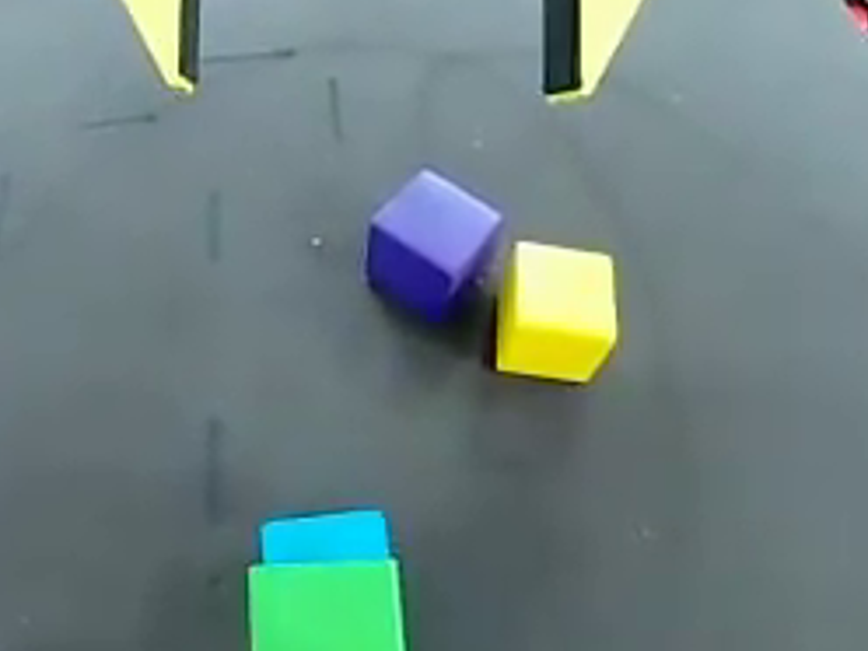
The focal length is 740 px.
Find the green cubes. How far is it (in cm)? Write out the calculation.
Position in the image: (327, 621)
Edges: (253, 630), (400, 623)
Span in the image = √((400 − 253)² + (630 − 623)²) = 147 px
Physical span ≈ 2.9 cm
Distance from the camera = focal length × physical span ÷ span in the image = 740 × 2.9 ÷ 147 = 14.6 cm
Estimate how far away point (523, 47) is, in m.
0.292
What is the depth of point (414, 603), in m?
0.201
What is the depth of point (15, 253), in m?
0.245
